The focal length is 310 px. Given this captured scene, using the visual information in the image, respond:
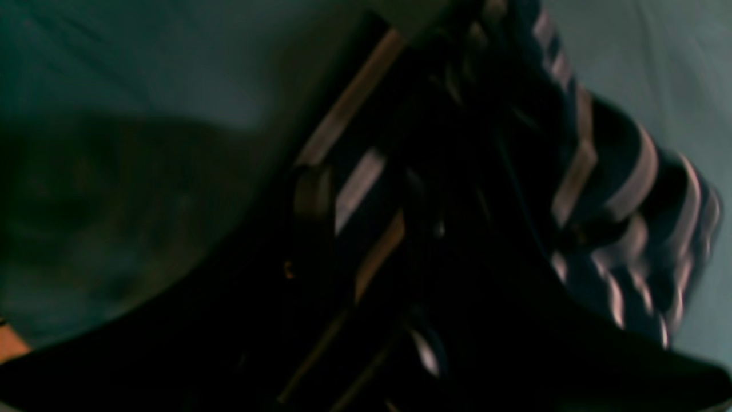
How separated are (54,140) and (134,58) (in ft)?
0.198

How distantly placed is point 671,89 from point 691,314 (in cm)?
13.8

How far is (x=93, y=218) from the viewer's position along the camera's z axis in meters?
0.168

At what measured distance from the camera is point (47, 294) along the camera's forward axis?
16.7 centimetres

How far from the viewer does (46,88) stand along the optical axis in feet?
0.521

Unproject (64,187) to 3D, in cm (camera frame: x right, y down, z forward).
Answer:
(-16.2, -1.0, 16.5)

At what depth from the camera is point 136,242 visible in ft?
0.559

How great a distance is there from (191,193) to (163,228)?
0.025 m

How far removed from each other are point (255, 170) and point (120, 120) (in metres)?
0.074

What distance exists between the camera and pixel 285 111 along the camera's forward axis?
0.553ft

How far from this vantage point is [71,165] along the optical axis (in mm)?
165

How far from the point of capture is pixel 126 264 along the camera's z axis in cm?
17.0

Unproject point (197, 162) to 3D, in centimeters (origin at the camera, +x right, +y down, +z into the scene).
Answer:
(-9.1, -2.3, 16.8)

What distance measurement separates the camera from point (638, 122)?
182 mm
